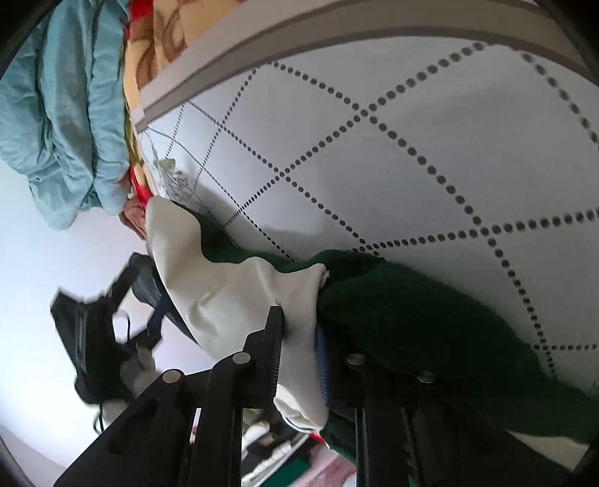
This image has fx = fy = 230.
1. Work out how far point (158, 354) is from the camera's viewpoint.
1146 mm
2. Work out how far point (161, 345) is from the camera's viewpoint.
1157 mm
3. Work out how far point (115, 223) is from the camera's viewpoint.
852 mm
